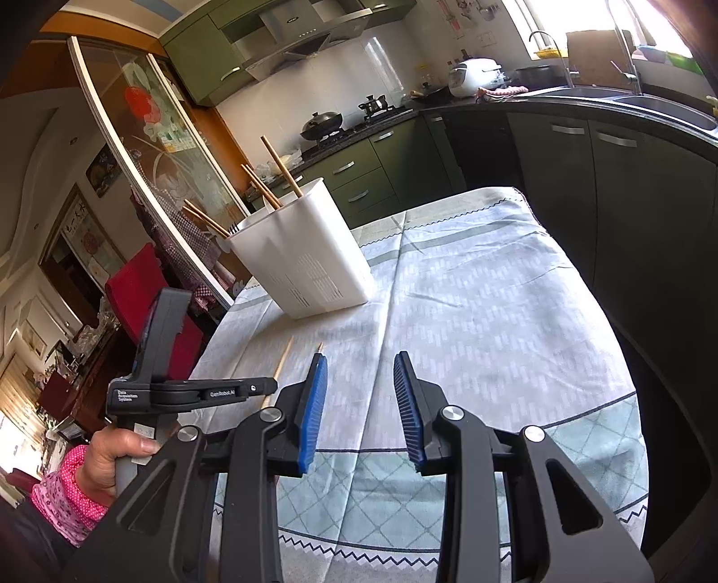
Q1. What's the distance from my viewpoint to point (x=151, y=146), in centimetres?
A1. 83 cm.

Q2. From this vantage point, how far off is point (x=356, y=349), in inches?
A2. 12 in.

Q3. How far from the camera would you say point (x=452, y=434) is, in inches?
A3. 3 in.

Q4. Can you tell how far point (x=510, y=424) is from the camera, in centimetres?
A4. 16 cm.

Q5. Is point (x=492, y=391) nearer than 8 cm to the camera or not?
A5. No.

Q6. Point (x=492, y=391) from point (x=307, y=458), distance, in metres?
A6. 0.18 m.

